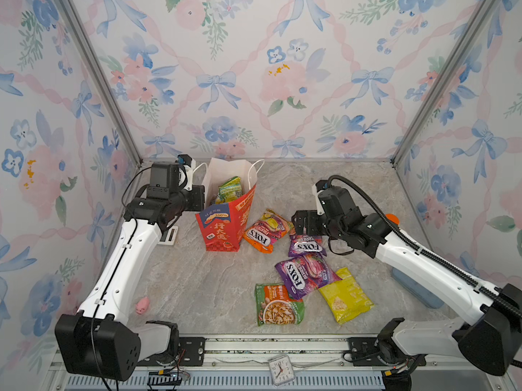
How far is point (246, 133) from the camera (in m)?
1.16
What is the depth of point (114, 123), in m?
1.07
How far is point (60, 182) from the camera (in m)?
0.76
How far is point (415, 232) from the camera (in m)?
1.00
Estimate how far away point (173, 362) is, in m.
0.73
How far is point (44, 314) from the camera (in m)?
0.70
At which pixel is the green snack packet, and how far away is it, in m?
(230, 190), 0.916 m
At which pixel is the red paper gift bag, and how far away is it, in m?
(230, 183), 0.909 m
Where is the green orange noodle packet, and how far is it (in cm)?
(275, 306), 82.2 cm
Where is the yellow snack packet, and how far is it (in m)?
(347, 301), 0.822 m
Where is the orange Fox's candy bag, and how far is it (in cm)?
(262, 234), 94.9 cm
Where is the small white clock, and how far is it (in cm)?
(282, 370), 71.1 cm
